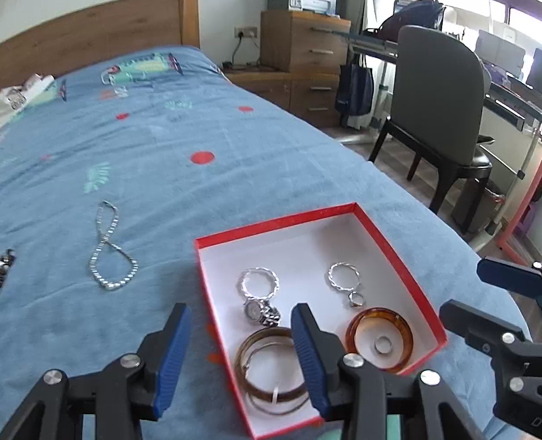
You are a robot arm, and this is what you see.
Locate a dark chair and estimate the distance from the camera (centimeters). If something is missing from the image, reply N/A.

439,88, 72.5 cm

If you measured straight from the red box near 282,252 to point 140,266 with a ruler, what would you get? Answer in centimeters. If something is missing from the image, reply N/A.

16.6

I want to know how far the wooden dresser is from the camera. Answer in centimeters. If something is missing from the image, reply N/A.

140.6

